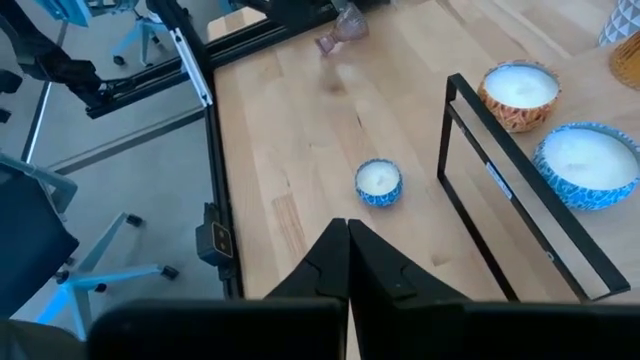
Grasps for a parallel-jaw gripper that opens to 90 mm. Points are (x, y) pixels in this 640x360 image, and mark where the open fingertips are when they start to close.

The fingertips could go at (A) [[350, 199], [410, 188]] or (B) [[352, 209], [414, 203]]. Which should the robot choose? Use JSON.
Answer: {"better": "A", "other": "slips"}

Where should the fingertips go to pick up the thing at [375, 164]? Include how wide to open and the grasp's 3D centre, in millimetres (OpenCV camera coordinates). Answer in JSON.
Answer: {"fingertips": [[350, 193], [408, 182]], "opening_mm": 81, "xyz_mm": [83, 13, 447]}

